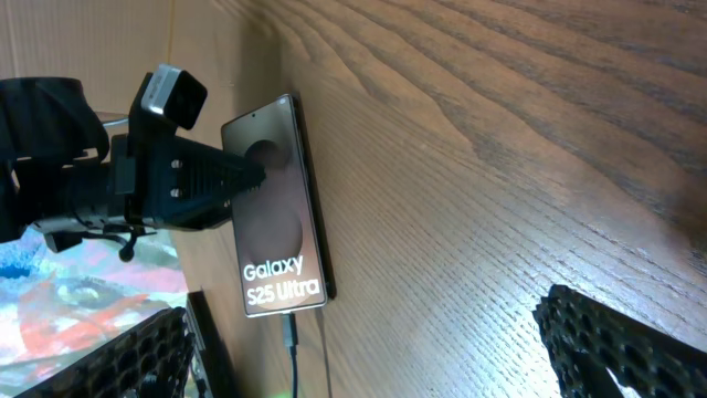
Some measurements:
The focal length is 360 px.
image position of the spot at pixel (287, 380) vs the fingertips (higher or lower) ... Lower.
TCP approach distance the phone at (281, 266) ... 15.4 centimeters.
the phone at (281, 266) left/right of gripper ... Left.
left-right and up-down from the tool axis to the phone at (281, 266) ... Left: 5.4 centimeters / down: 9.0 centimeters.
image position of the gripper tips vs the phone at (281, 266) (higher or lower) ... Lower.
